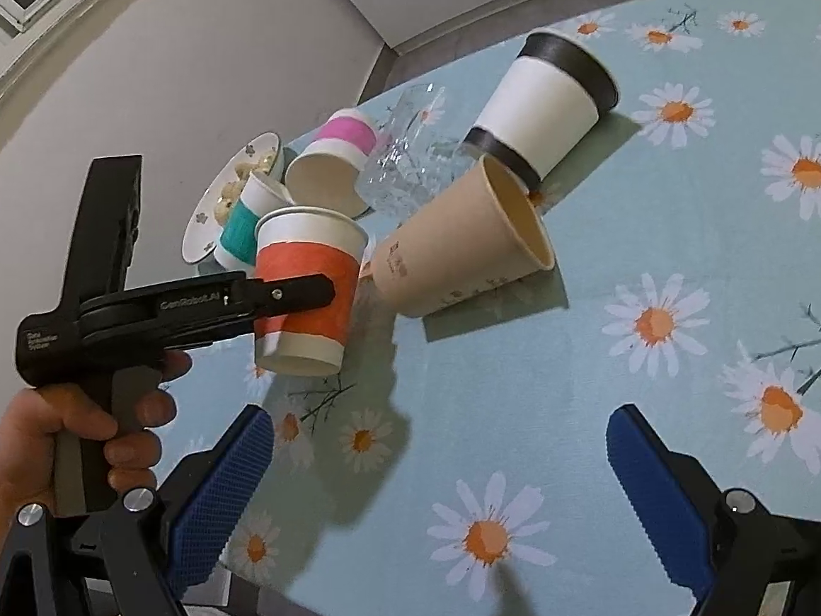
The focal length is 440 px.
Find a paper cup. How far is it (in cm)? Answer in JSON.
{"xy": [478, 237], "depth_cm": 20.5}
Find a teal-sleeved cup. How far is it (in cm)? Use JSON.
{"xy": [262, 195], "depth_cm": 36.8}
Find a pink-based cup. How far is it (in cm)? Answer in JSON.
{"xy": [320, 176], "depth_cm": 33.7}
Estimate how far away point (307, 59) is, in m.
1.150
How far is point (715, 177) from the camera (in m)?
0.202
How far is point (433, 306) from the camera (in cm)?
24.5
